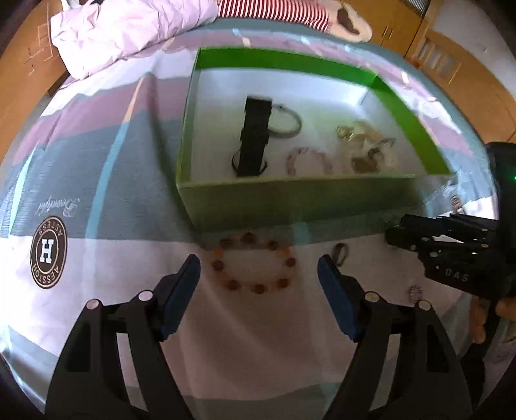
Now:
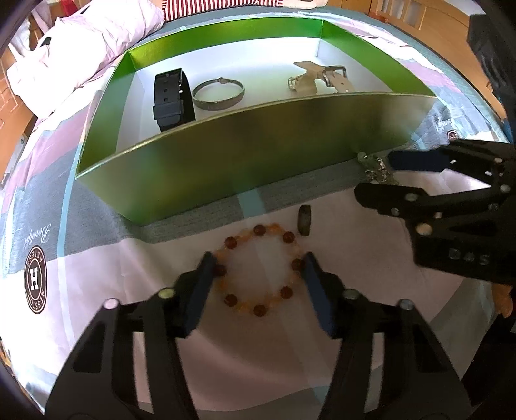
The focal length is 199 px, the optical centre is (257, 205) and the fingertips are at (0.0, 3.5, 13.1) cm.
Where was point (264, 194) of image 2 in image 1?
[311, 228]
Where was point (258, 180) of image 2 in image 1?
[308, 215]
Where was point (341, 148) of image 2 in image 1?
[375, 202]
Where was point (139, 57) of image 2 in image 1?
[207, 59]
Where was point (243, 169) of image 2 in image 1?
[299, 208]
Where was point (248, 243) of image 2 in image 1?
[295, 265]
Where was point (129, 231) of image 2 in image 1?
[191, 236]
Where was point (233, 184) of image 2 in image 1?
[289, 216]
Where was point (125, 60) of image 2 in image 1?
[197, 61]
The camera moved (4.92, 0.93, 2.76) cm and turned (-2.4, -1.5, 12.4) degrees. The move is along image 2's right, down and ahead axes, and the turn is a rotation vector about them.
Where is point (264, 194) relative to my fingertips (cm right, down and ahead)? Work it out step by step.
Same point in image 1: (311, 228)
Lens distortion: small
With the camera's turn undone = (311, 228) rotated by (2.4, 1.5, -12.4) degrees = (319, 207)
Shift in x = 319 − 264 = 55 px
Pixels from centre = 319 − 257 = 62 px
Depth = (focal length × move right − pixels from centre × move ahead) ÷ shift = (199 × 4.92 − 62 × 2.76) ÷ 55 = (979.08 − 171.12) ÷ 55 = 807.96 ÷ 55 = 14.7 cm
Right of the camera = (x − centre x) × depth ÷ focal length = (264 − 257) × 14.7 ÷ 199 = 0.5 cm
Down from the camera = (y − centre y) × depth ÷ focal length = (194 − 205) × 14.7 ÷ 199 = -0.8 cm
Offset = (right, down, depth) − fingertips = (0.5, -0.8, 14.7) − (0.0, 3.5, 13.1) = (0.5, -4.3, 1.6) cm
Is that point where the fingertips would close? no
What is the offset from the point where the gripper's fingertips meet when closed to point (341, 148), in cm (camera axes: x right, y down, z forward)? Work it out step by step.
Same point in image 1: (375, 202)
Lens distortion: too large to triangulate
Depth ≈ 13.2 cm
Right of the camera ≈ 6.1 cm
Down from the camera ≈ -4.2 cm
Offset = (right, down, depth) − fingertips = (6.1, -4.2, 13.2) − (0.0, 3.5, 13.1) = (6.1, -7.7, 0.1) cm
Is that point where the fingertips would close? no
